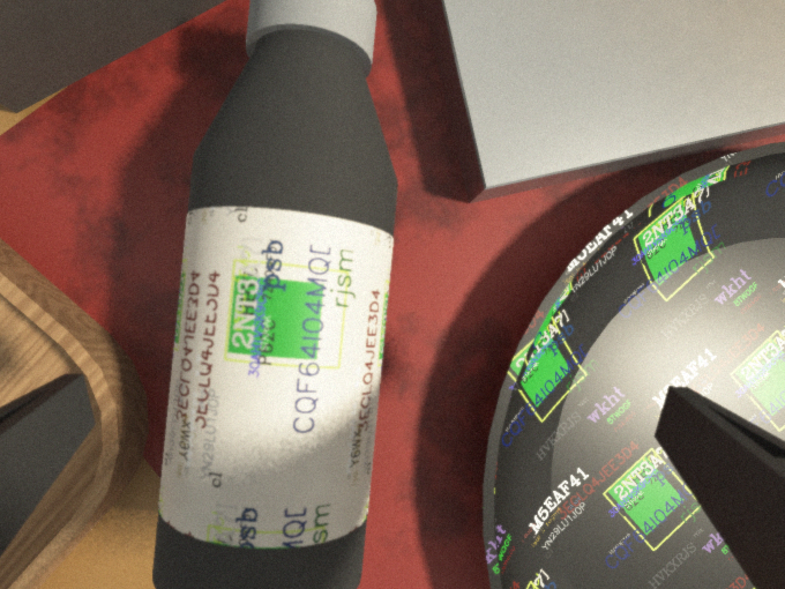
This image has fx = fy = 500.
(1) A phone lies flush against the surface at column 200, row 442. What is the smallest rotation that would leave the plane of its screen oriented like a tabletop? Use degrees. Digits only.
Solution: 29
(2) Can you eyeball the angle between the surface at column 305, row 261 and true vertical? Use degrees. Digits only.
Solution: 78
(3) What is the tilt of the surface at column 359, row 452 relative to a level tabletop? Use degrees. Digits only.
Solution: 57
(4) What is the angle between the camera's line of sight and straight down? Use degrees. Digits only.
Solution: 6
